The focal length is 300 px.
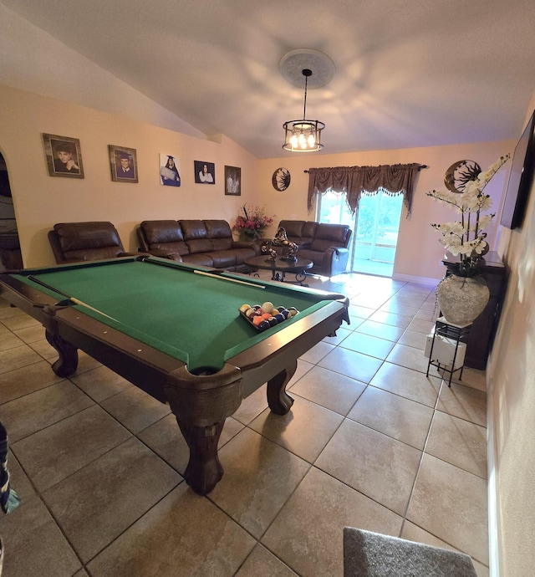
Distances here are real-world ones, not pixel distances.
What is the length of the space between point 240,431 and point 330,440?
561 millimetres

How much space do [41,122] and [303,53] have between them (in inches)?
132

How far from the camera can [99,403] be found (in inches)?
82.0

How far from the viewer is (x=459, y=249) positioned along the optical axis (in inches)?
86.4

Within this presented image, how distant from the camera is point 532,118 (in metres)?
2.31

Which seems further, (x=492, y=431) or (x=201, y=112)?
(x=201, y=112)

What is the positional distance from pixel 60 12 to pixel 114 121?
1.28 meters

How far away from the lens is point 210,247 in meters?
5.69

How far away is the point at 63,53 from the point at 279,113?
3082mm

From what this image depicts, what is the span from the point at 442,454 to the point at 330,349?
133 cm

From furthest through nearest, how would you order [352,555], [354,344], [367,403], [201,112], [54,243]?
[201,112]
[54,243]
[354,344]
[367,403]
[352,555]

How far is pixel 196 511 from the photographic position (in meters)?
1.37

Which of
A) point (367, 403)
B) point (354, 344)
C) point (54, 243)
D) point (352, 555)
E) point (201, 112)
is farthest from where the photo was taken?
point (201, 112)

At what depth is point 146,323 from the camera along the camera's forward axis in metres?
1.52

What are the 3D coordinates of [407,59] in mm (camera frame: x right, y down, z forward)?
(1464, -2391, 3092)

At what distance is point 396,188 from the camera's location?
216 inches

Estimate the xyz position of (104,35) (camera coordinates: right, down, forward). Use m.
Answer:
(-1.95, -3.03, 3.55)

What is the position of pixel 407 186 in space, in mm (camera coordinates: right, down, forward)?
(2549, -1849, 5383)

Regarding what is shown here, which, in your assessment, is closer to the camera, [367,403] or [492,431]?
[492,431]

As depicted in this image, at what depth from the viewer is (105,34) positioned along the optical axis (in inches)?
139

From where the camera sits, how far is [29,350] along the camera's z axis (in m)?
2.79

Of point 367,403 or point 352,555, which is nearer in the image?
point 352,555

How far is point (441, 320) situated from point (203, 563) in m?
2.34
